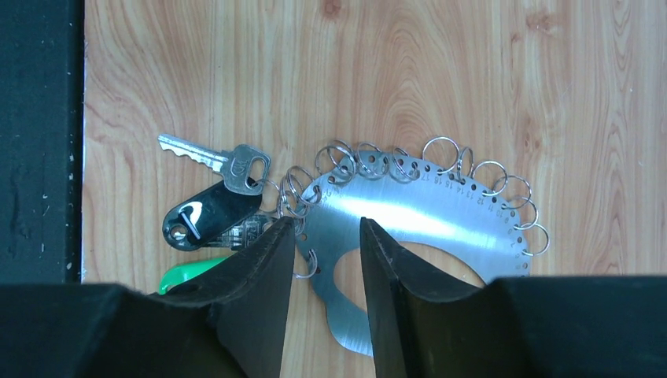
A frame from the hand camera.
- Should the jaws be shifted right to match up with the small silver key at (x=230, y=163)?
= No
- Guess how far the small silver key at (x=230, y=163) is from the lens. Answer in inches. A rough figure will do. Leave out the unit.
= 6
